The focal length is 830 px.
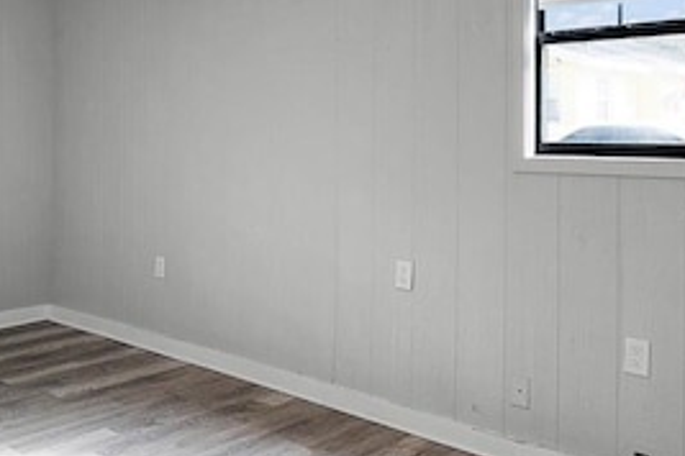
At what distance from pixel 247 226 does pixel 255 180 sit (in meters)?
0.26

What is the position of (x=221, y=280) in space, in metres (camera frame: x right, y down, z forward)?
(-0.69, 0.29, 4.63)

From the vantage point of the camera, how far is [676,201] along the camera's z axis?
10.2 ft

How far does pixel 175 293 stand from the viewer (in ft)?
16.0

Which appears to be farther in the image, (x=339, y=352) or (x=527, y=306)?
(x=339, y=352)

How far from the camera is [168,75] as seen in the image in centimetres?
477

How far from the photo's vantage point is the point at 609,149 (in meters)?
3.27

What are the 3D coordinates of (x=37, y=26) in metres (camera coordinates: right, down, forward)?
(-2.08, -1.37, 5.32)

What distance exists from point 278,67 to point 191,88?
695mm

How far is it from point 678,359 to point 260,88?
2265mm

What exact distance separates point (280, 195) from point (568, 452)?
1.75 metres

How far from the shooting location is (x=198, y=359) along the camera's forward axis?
4.74 meters

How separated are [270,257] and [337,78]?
1021 millimetres

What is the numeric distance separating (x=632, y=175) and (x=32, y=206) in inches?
151

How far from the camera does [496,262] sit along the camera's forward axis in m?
3.53

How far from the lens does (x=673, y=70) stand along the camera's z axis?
123 inches

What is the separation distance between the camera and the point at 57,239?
5.55m

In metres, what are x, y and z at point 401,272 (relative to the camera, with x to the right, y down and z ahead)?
(0.24, 0.19, 3.83)

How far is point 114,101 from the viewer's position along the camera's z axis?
5.09 meters

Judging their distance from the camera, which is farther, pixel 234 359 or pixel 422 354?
pixel 234 359
